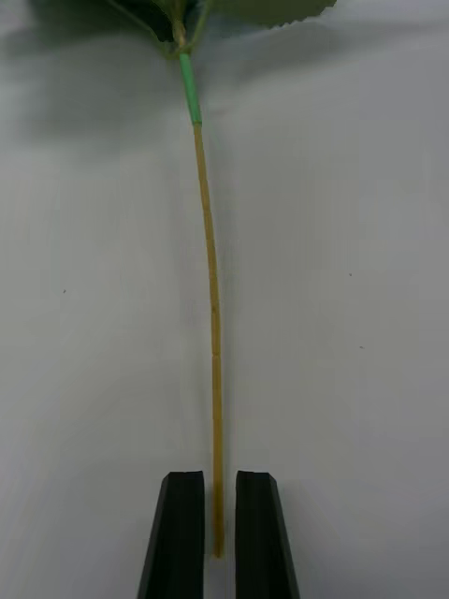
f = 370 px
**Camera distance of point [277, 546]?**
0.079 m

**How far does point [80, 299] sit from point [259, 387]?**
0.071 m

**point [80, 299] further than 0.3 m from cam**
no

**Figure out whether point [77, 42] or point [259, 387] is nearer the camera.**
point [259, 387]

